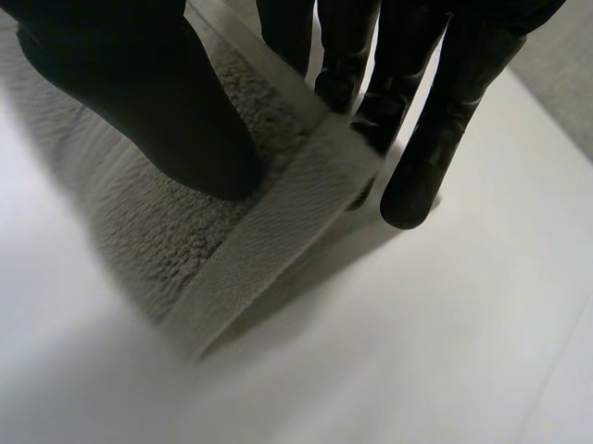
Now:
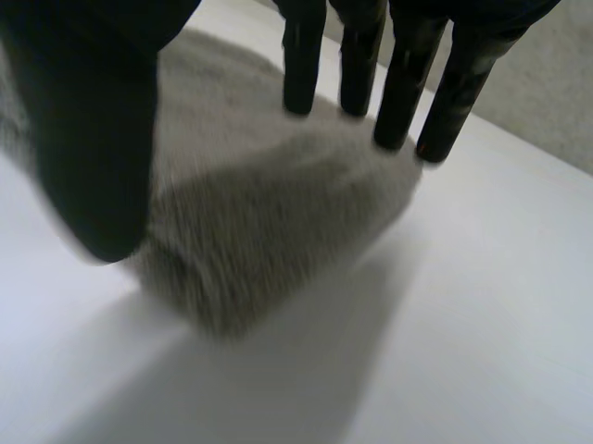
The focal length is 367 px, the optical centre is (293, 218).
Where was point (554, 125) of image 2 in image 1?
[591, 99]
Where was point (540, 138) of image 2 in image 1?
[572, 109]
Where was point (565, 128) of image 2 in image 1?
out of view
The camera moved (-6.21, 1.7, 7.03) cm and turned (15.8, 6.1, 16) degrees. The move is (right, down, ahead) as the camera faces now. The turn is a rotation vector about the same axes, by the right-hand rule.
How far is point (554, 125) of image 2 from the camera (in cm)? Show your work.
In image 1: (591, 99)
Lens distortion: small
Without the rotation = (591, 99) rotated by (-15.8, -6.1, -16) degrees = (489, 146)
Disparity in x = 489 − 554 = -65 px
Pixels from centre = 489 − 293 = 196 px
Depth = (focal length × move right − pixels from centre × move ahead) ÷ disparity = (367 × (-6.21) − 196 × 7.03) ÷ (-65) = (-2279.07 − 1377.88) ÷ (-65) = -3656.95 ÷ (-65) = 56.3 cm
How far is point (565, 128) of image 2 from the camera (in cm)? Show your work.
In image 1: out of view, so can't triangulate
Depth ≈ 55.4 cm
